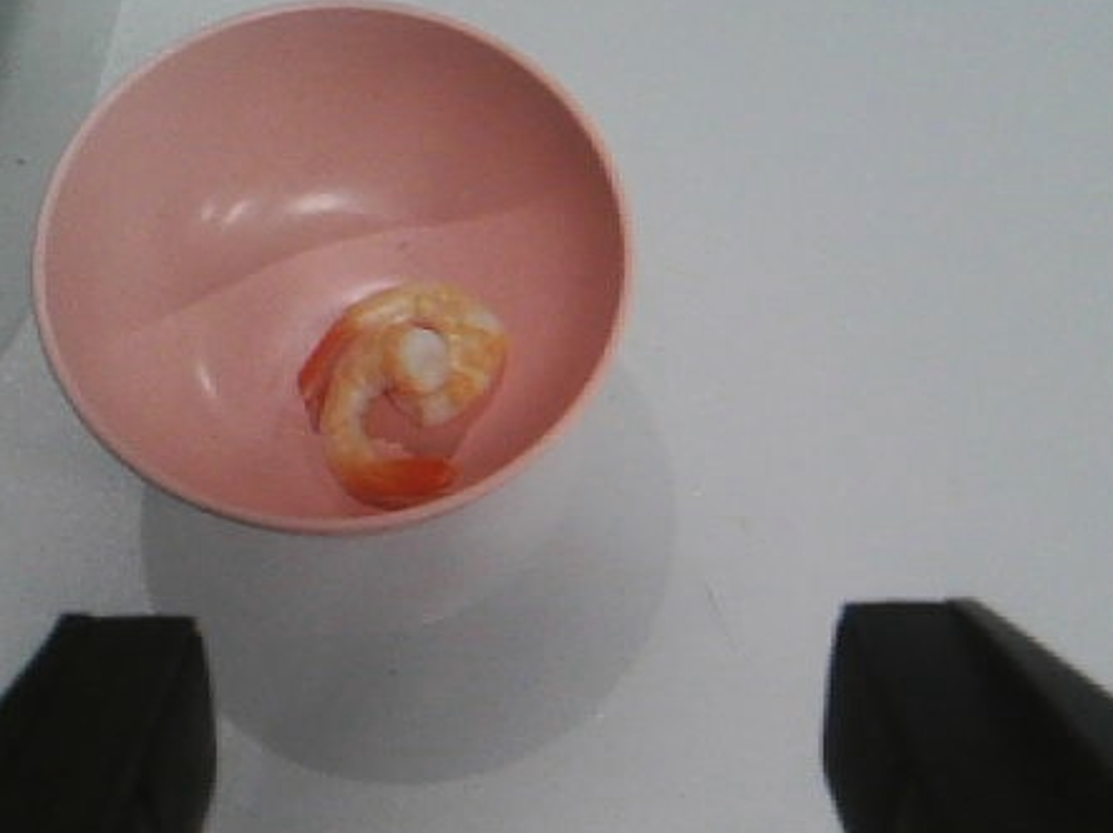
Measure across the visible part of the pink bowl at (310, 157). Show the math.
True size ≈ 13.4 cm
Edge pixels: (36, 268), (628, 268)
Size in pixels = 628 - 36 = 592 px
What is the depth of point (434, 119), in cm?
32.4
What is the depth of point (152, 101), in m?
0.301
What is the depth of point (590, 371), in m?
0.278
